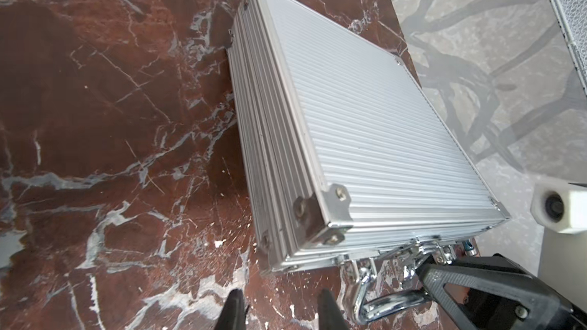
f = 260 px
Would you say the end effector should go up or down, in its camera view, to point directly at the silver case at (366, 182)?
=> up
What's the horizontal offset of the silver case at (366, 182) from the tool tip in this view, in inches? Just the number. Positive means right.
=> +1.5
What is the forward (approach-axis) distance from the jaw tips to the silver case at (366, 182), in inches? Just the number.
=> 2.4
